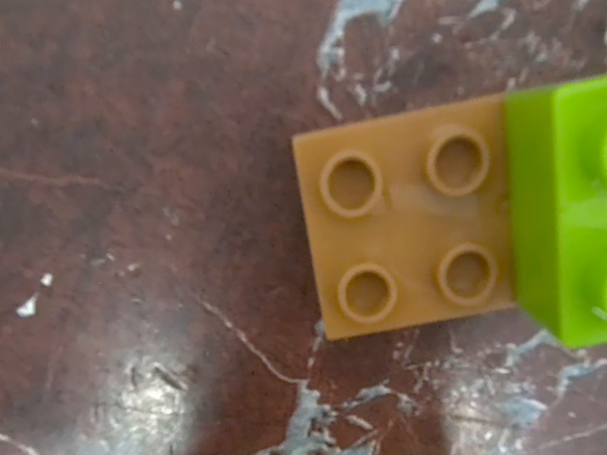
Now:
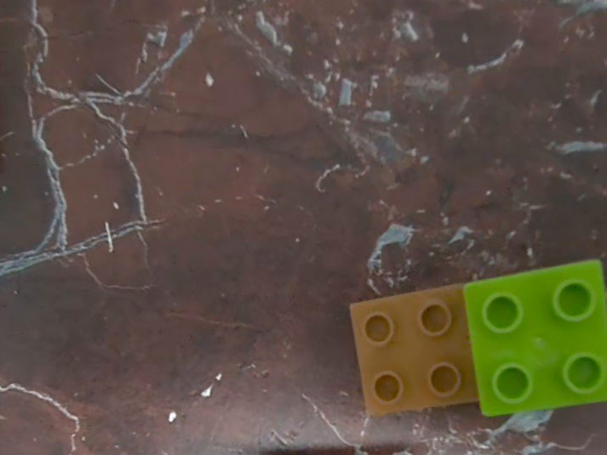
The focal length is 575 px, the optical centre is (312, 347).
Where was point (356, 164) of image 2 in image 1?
out of view
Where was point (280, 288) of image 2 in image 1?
[150, 107]
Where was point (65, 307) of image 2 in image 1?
out of view
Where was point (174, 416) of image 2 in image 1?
out of view
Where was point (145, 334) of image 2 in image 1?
out of view
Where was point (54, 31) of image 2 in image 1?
out of view
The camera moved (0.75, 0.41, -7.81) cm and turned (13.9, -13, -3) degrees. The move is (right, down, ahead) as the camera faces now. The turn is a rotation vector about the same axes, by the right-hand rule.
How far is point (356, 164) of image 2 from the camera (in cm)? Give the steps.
Same point in image 1: out of view, so can't triangulate
Estimated depth ≈ 17.4 cm
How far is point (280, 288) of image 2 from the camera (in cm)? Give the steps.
Same point in image 1: (150, 107)
Lens distortion: small, but non-square pixels can throw off triangulation
Estimated depth ≈ 18.3 cm
